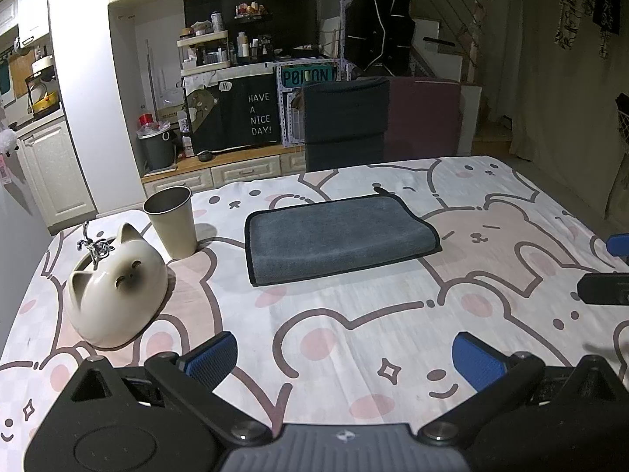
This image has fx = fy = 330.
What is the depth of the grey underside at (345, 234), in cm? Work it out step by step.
Actual span ≈ 28.4 cm
Edges: (250, 250), (423, 222)
Span in the image = √((423 - 250)² + (250 - 222)²) = 175 px
Distance = focal length · actual span / span in the image = 330 · 28.4 / 175 = 53.6 cm
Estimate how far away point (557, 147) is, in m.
2.31
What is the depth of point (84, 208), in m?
1.83
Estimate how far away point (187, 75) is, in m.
1.65
